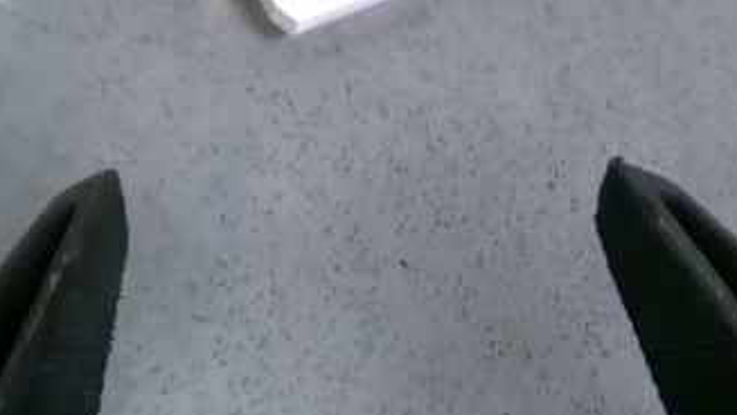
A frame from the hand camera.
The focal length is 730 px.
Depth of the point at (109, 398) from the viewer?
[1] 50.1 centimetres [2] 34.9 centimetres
[2]
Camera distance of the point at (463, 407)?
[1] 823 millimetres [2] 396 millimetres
[2]
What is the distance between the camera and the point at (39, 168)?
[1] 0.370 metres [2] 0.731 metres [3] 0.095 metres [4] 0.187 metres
[1]
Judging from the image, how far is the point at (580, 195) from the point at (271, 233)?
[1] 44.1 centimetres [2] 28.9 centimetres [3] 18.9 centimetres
[3]
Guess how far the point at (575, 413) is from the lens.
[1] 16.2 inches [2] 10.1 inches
[1]
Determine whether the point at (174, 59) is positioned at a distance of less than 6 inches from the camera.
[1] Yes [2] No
[2]
